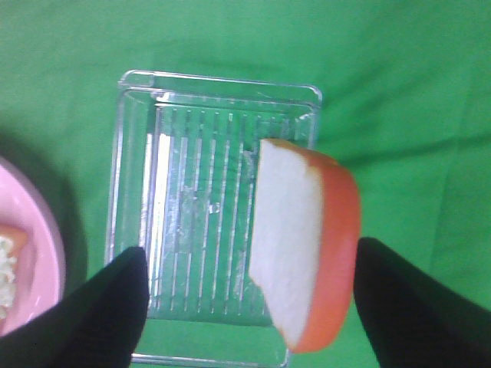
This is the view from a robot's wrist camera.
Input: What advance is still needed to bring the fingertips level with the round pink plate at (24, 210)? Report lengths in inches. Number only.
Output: 6.8
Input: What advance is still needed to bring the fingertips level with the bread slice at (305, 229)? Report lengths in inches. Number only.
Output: 2.3
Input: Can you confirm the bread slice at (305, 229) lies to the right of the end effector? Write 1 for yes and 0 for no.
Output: 1
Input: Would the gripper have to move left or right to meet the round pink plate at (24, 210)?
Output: left
